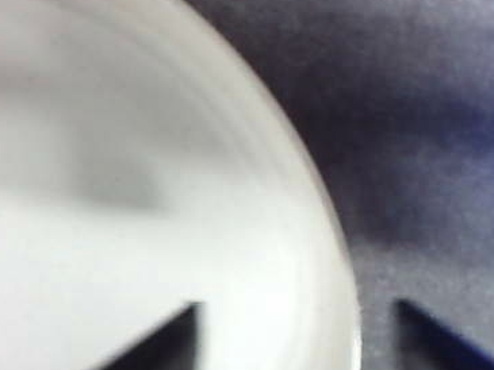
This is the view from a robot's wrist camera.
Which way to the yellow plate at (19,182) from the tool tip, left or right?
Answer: left
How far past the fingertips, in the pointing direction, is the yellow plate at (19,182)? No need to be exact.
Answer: 0.06m
